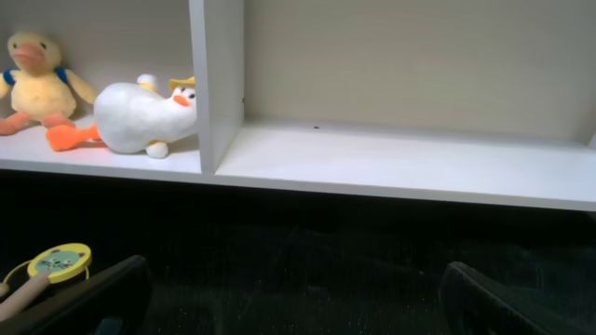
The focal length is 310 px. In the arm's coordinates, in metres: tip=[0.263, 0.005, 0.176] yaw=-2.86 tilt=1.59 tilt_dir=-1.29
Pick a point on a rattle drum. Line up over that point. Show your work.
Rattle drum: pixel (54, 264)
Where the gripper would land: below the image
Error right in the image ≈ -0.225 m
Error up in the image ≈ 0.135 m
Image right, in the arm's axes = (cos(yaw), sin(yaw)) = (cos(-2.86), sin(-2.86)) = (-0.961, -0.278)
Image up, in the arm's axes = (-sin(yaw), cos(yaw)) = (0.278, -0.961)
Move = error right × image right + error up × image up = -0.225 × (-0.961, -0.278) + 0.135 × (0.278, -0.961) = (0.254, -0.067) m
New position = tip + move = (0.263, 0.005) + (0.254, -0.067) = (0.517, -0.062) m
Distance to move = √(0.254² + (-0.067)²) = 0.263 m
Lined up before the move (within 0.02 m)? 0.263 ≥ 0.02, so no
